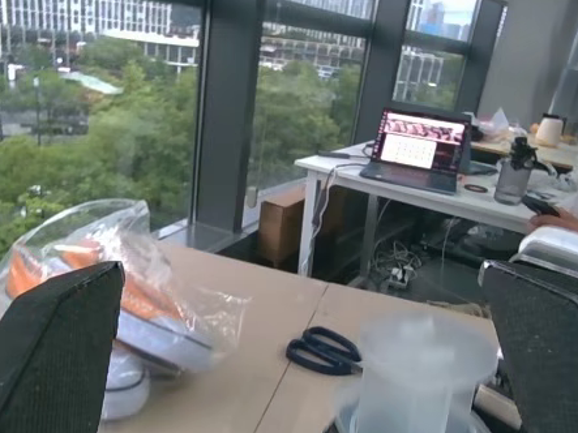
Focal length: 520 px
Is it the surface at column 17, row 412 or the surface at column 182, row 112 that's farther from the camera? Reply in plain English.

Ranking the surface at column 17, row 412 and the surface at column 182, row 112 by depth, the farther comes out as the surface at column 182, row 112.

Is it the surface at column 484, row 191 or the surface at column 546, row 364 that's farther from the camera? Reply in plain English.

Ranking the surface at column 484, row 191 and the surface at column 546, row 364 by depth, the farther comes out as the surface at column 484, row 191.

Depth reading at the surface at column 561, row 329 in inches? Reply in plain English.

The depth of the surface at column 561, row 329 is 3.1 inches.

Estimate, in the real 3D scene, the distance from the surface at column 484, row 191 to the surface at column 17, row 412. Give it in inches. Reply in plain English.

The real-world distance between the surface at column 484, row 191 and the surface at column 17, row 412 is approximately 61.7 inches.

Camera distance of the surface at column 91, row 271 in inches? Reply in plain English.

From the viewpoint of this photo, the surface at column 91, row 271 is 3.5 inches away.

